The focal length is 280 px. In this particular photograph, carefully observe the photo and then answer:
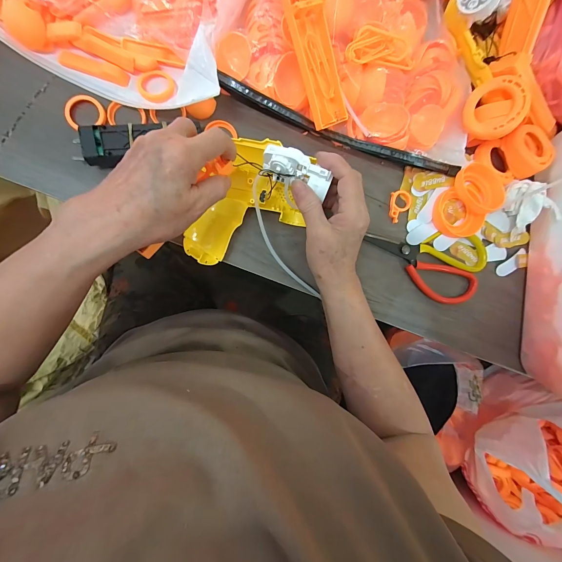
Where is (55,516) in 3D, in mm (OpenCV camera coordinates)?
(-103, 108, 128)

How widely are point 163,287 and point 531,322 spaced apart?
1.703 feet

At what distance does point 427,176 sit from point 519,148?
0.362ft

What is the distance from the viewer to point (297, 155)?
0.833 ft

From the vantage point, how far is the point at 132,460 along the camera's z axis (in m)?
0.155

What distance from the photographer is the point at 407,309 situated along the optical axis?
13.30 inches

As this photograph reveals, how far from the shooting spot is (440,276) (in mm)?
348

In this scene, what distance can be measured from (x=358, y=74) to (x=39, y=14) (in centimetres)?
30.2

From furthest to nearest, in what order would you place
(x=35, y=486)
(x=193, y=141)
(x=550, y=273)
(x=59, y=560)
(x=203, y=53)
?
1. (x=550, y=273)
2. (x=203, y=53)
3. (x=193, y=141)
4. (x=35, y=486)
5. (x=59, y=560)

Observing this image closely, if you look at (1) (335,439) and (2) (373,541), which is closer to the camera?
(2) (373,541)

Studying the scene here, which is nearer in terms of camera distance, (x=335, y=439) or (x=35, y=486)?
(x=35, y=486)

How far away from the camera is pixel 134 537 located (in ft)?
0.412

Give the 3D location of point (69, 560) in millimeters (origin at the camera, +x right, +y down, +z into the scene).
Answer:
(-86, 114, 114)

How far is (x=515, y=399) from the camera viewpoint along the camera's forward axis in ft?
1.842

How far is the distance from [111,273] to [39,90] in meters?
0.270

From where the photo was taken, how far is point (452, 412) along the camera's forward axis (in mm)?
571

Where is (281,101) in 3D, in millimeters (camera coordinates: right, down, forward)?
(0, -180, 280)

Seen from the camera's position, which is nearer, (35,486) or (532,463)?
(35,486)

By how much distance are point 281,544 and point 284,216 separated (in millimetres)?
258

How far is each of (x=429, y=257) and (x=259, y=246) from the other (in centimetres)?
20.2

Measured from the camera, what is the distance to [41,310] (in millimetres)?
196

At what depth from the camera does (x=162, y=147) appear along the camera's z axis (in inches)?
7.43

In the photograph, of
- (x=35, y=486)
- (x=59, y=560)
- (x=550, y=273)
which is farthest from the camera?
(x=550, y=273)
